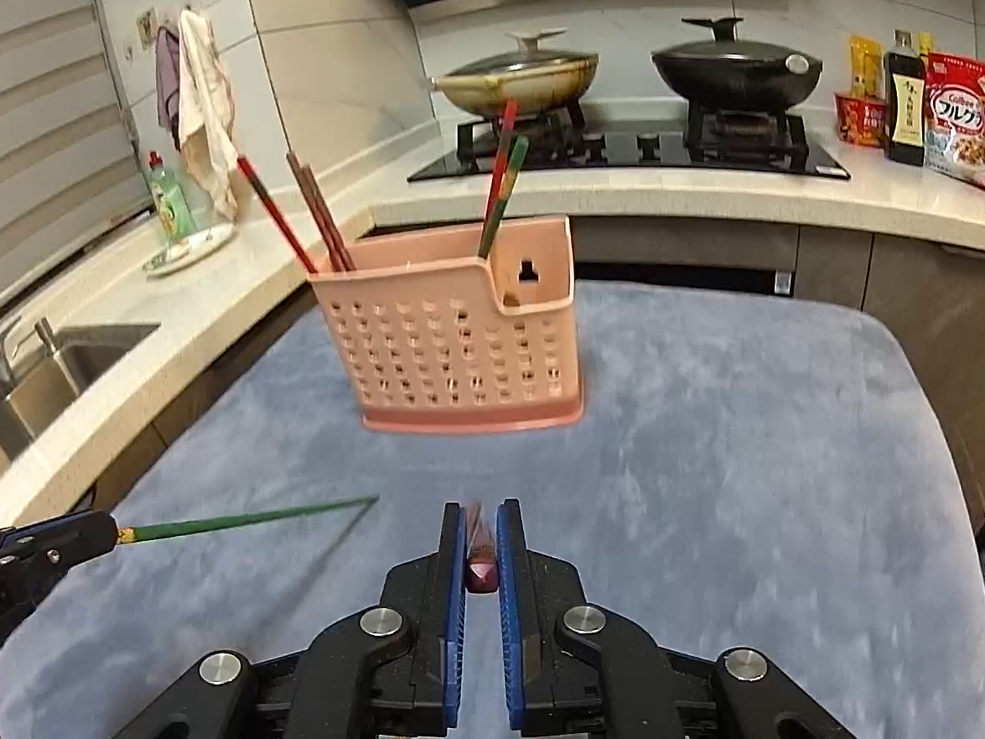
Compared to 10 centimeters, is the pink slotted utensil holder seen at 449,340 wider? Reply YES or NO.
YES
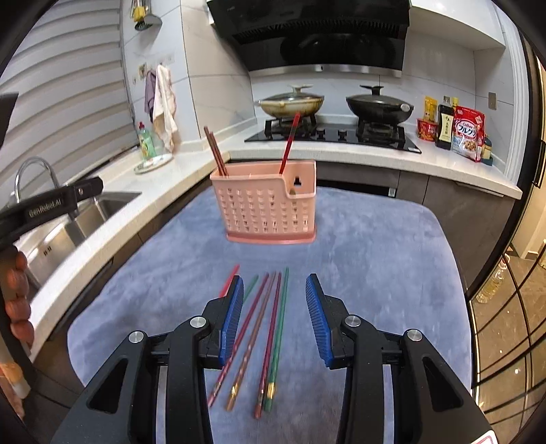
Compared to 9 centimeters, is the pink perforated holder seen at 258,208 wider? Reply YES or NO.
YES
